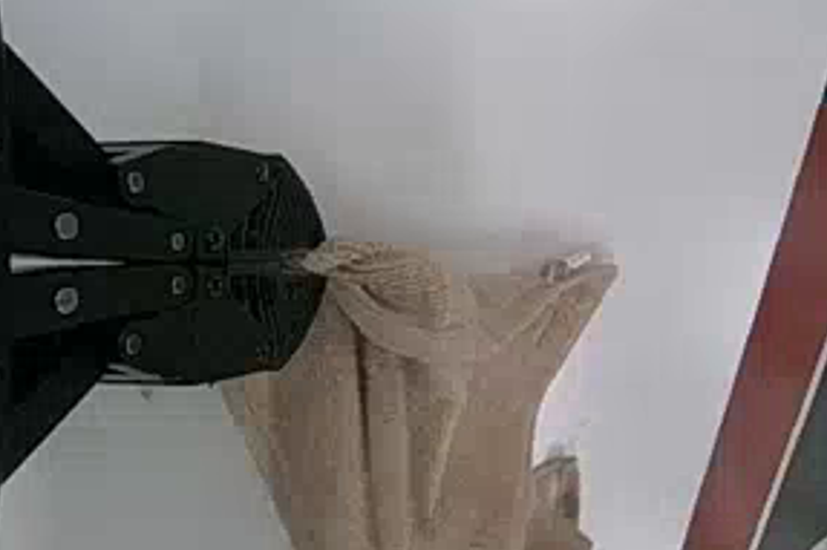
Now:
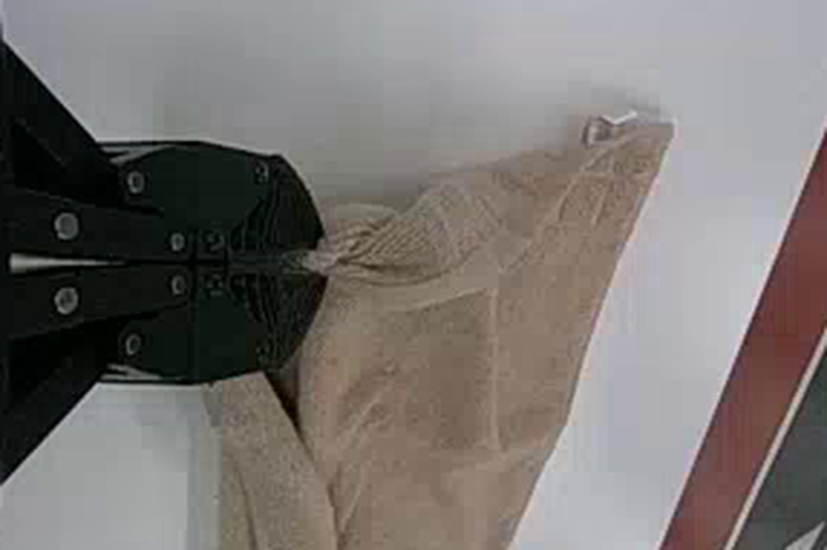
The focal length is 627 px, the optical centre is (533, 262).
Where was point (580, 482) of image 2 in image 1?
[599, 465]
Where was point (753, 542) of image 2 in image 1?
[776, 546]
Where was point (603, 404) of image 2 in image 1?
[617, 382]
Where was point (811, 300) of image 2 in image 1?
[815, 295]
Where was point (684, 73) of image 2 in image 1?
[677, 35]
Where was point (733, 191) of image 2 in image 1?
[733, 158]
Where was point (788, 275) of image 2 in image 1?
[790, 270]
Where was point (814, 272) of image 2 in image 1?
[816, 266]
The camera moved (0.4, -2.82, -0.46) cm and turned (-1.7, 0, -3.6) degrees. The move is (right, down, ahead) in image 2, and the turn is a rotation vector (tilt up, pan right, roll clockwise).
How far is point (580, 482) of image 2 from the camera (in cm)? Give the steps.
In image 1: (599, 465)
Lens distortion: small
Corrected for the turn = (599, 465) rotated by (1.7, 0, 3.6) degrees = (586, 448)
Disparity in y = 448 − 482 = -34 px
Pixels from centre = 448 − 262 = 186 px
Depth = (focal length × move down − pixels from centre × move ahead) / disparity = (627 × (-2.82) − 186 × (-0.46)) / (-34) = (-1768.14 − (-85.56)) / (-34) = -1682.58 / (-34) = 49.5 cm
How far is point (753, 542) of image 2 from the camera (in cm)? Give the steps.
In image 1: (776, 546)
Lens distortion: small
Corrected for the turn = (776, 546) rotated by (1.7, 0, 3.6) degrees = (755, 538)
Disparity in y = 538 − 542 = -4 px, too small to triangulate
Depth by eye ≈ 366.7 cm
